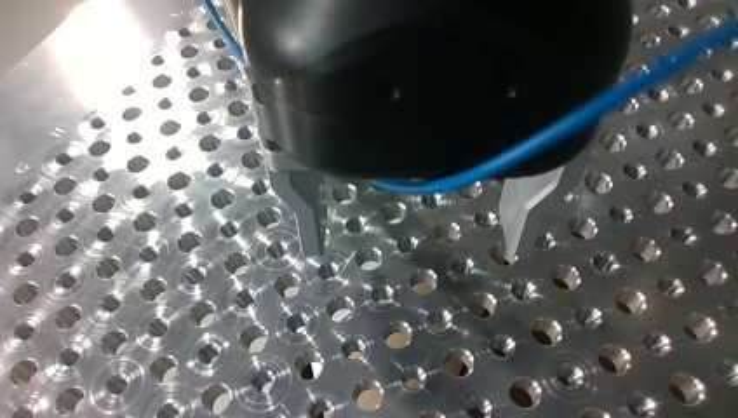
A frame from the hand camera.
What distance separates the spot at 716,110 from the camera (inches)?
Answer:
~7.9 in.
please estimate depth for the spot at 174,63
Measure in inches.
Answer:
~9.3 in.
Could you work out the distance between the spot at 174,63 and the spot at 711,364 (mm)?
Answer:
~232 mm.
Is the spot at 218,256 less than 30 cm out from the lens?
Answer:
Yes.
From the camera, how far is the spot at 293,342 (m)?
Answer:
~0.165 m.
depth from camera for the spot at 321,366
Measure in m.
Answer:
~0.161 m.
